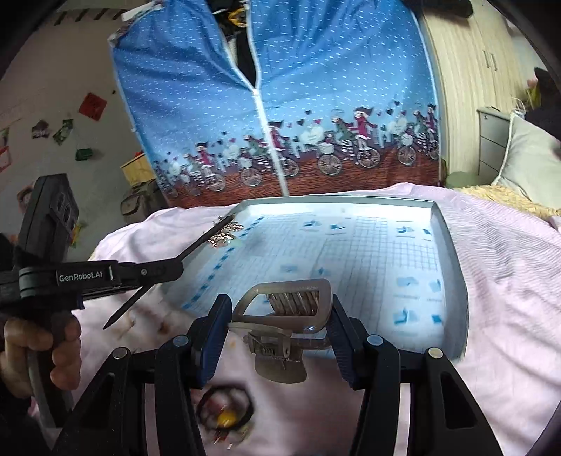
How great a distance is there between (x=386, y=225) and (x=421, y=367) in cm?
26.8

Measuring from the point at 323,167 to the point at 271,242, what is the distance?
659 mm

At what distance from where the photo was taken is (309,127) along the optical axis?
76.3 centimetres

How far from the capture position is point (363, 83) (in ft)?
1.969

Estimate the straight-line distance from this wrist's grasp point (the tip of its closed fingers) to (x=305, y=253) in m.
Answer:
0.173

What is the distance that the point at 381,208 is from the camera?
0.306 m

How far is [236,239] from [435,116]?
3.240 feet

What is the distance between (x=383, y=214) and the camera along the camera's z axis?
0.307m

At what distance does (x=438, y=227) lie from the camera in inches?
9.21

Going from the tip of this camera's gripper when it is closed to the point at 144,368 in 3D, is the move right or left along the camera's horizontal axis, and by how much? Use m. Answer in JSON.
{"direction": "left", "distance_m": 0.051}

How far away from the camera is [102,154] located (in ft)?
5.098

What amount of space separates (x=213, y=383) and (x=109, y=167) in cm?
243.7

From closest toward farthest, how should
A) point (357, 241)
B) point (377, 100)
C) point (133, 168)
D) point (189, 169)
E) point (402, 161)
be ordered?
point (357, 241)
point (377, 100)
point (402, 161)
point (189, 169)
point (133, 168)

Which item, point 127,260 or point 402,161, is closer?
point 127,260

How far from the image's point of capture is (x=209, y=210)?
20.24 inches

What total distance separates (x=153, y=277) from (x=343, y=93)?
2.803ft

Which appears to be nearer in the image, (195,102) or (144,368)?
(144,368)

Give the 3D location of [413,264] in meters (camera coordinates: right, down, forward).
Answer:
(0.165, 0.024, 0.223)

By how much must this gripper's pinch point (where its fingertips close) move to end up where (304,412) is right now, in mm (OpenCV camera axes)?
(21, 103, 8)

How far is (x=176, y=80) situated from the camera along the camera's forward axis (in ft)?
2.382

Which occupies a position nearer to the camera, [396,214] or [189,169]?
[396,214]

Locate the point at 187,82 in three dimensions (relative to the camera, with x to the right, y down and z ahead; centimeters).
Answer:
(-41.7, -75.4, 73.1)

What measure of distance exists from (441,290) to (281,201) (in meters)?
0.297

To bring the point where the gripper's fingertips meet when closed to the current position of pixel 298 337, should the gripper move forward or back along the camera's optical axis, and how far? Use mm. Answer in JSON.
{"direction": "back", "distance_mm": 22}

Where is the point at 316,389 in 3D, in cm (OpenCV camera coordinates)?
(3.4, 12.3, 15.1)

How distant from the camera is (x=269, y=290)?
13.3cm

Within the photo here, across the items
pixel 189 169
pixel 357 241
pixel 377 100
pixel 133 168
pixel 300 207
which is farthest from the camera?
pixel 133 168
